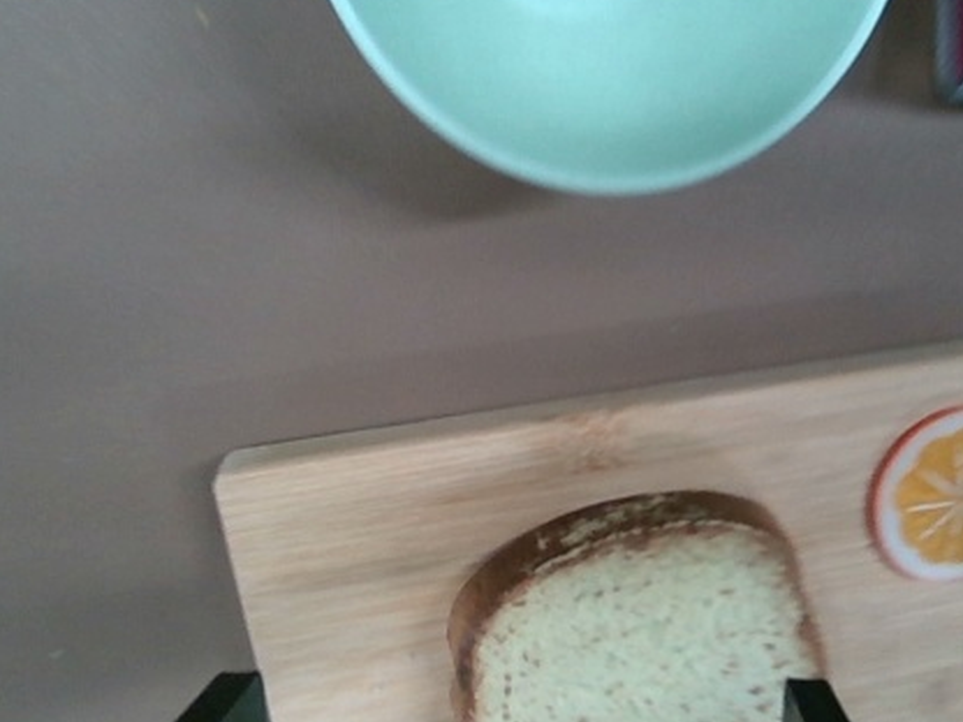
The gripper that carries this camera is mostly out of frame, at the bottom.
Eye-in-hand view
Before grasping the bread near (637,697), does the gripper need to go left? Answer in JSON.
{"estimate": false}
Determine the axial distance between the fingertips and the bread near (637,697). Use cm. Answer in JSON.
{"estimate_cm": 9.2}
